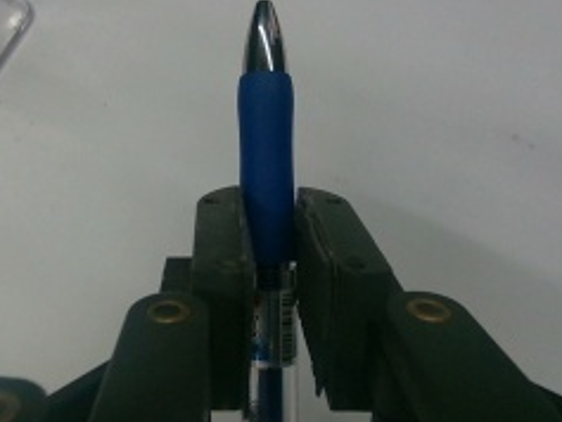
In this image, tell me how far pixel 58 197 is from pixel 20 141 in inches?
1.05

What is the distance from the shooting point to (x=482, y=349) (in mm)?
66

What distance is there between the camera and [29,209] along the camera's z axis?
166 mm

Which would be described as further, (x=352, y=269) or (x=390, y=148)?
(x=390, y=148)

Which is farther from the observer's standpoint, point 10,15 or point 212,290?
point 10,15

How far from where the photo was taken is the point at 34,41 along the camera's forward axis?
183 mm

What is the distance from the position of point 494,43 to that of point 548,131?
0.04 metres

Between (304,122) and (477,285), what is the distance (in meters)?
0.07

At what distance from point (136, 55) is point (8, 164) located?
6.0 cm

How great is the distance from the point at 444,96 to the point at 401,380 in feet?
0.44

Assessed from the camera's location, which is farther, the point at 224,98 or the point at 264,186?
the point at 224,98

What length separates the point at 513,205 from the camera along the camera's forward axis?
16.9cm

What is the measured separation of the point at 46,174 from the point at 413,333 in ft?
0.47

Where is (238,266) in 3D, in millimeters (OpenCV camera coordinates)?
(-7, 8, 78)

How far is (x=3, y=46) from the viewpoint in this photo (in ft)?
0.60

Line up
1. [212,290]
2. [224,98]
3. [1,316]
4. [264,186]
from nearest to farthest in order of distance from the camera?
[212,290]
[264,186]
[1,316]
[224,98]

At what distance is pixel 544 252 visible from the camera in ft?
0.54

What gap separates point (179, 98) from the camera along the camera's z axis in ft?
0.58

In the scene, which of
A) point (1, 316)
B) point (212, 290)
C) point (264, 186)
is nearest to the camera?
point (212, 290)

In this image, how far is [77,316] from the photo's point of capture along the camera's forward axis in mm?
157

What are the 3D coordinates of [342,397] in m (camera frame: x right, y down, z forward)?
(0.009, 0.029, 0.081)

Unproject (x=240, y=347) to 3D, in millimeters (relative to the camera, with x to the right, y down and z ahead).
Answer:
(-6, 20, 78)

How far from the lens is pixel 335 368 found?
81mm
